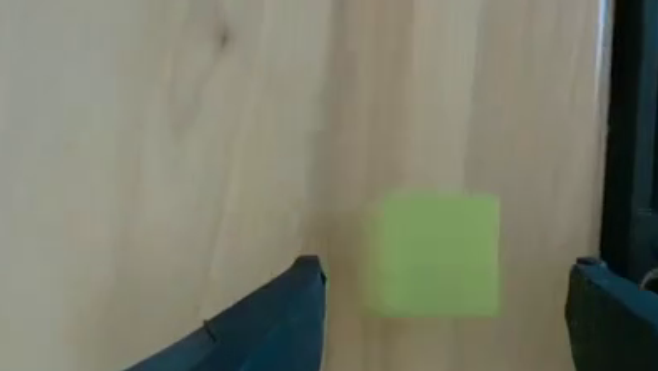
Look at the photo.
Measured in the wrist cam image, the green block's vertical distance from the end effector's aim line is 0.003 m up.
Only counting the approach direction, the green block is forward of the fingertip plane by 0.024 m.
